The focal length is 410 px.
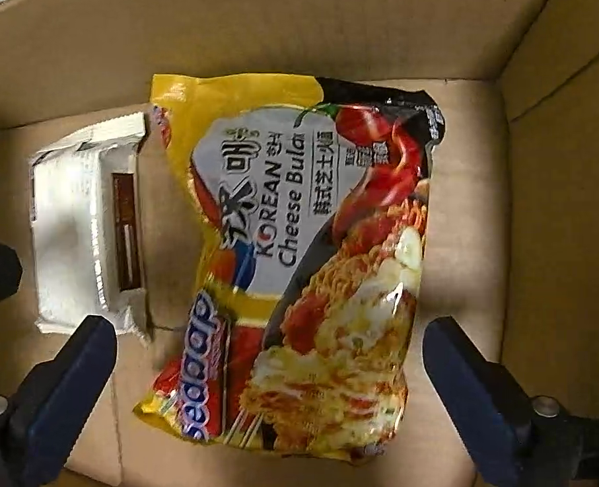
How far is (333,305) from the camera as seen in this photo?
0.134 metres

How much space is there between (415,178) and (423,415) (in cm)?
10.5

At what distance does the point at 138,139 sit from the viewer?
17.9cm

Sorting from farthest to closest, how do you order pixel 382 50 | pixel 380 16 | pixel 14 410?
pixel 382 50 → pixel 380 16 → pixel 14 410

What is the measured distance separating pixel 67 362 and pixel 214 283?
0.205 feet

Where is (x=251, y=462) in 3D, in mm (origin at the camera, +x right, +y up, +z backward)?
(-22, -110, -182)

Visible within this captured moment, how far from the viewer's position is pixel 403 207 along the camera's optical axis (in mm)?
134

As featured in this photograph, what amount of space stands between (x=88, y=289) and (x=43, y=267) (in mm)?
28

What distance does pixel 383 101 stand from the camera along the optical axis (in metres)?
0.144

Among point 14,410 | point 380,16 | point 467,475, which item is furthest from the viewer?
point 467,475

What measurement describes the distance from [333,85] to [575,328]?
122 millimetres

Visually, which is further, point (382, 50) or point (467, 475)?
point (467, 475)

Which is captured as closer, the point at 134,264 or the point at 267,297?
the point at 267,297

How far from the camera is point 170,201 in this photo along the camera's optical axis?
187 millimetres

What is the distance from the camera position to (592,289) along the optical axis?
0.318 ft

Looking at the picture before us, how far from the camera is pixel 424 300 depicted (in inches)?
6.49

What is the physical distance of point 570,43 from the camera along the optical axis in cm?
8.9

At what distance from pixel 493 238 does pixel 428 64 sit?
0.076 metres

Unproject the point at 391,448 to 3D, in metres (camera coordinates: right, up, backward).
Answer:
(0.044, -0.095, -0.169)

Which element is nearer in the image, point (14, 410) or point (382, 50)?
point (14, 410)

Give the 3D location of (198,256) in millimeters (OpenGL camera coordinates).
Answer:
(-47, -6, -186)

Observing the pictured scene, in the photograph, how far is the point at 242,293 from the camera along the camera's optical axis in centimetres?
13.8

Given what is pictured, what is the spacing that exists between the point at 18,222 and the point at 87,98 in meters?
0.099
